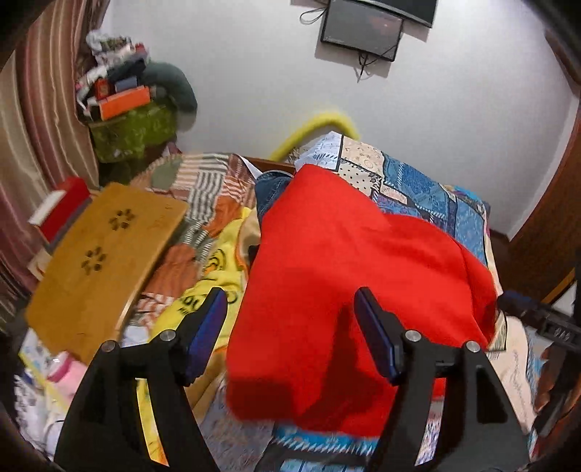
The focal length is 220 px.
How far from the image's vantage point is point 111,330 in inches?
10.67

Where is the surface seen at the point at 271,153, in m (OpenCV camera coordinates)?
(-0.124, -0.512, 1.336)

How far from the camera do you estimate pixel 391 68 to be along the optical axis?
0.87 meters

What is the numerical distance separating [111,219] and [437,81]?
62.85 inches

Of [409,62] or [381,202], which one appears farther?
[409,62]

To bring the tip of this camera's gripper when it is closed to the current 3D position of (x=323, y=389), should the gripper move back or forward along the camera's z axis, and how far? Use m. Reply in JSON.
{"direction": "back", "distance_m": 0.026}

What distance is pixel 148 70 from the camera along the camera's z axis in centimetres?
69.3

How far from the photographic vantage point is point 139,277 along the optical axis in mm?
355

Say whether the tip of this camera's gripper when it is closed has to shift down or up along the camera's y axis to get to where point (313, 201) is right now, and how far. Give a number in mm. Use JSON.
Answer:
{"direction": "up", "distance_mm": 59}

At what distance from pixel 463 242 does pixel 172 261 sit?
800mm

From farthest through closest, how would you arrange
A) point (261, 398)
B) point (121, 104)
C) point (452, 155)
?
1. point (452, 155)
2. point (121, 104)
3. point (261, 398)

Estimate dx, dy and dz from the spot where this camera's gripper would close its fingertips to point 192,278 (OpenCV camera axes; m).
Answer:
(-0.218, 0.062, 0.319)

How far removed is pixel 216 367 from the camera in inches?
8.69

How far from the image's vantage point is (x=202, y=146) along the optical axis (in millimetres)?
1308

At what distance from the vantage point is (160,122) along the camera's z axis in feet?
3.25

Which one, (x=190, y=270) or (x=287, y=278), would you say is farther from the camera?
(x=190, y=270)

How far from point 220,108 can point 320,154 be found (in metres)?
0.96

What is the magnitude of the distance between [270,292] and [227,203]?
23.02 inches

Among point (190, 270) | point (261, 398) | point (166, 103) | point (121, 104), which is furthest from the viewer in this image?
point (166, 103)

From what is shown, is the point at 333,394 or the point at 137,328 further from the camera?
the point at 137,328

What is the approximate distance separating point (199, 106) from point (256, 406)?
144.5 centimetres

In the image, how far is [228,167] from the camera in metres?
0.73

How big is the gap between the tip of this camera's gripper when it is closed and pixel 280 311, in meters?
0.02

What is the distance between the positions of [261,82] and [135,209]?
3.214 ft

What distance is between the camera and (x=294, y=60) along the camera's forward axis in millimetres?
915

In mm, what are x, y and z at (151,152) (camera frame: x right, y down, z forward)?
(-775, -454, 995)

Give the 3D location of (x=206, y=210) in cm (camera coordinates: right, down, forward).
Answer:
(-25.7, -7.2, 63.9)
